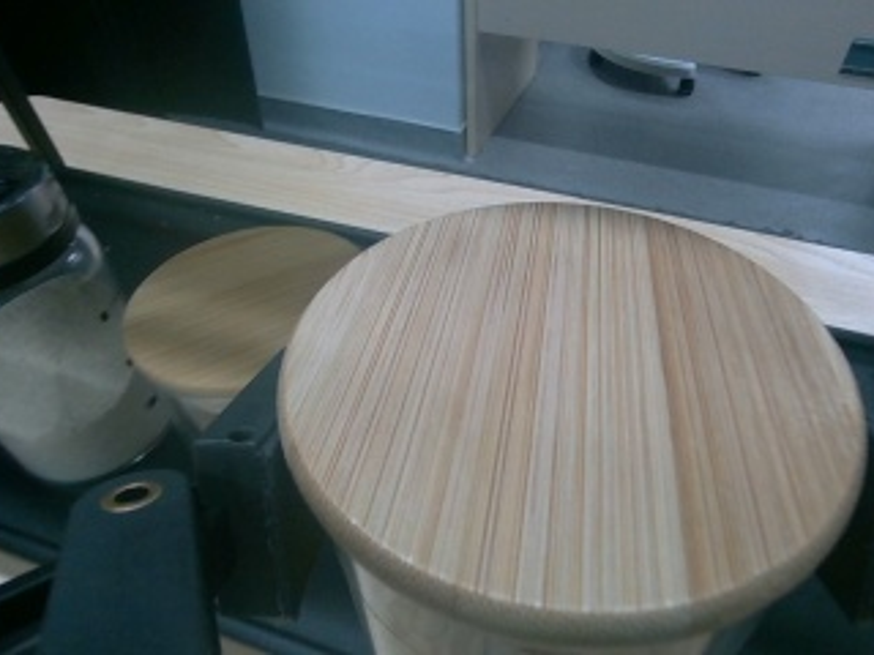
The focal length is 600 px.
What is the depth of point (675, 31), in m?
1.223
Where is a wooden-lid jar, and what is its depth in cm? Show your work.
Location: (572, 421)
Opposite edges: (279, 428), (864, 428)
Apparent size = 864 - 279 = 585 px
Actual size: about 6.5 cm
Distance from the camera = focal length * actual size / apparent size = 600 * 6.5 / 585 = 6.7 cm
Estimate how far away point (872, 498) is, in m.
0.070
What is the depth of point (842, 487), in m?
0.061
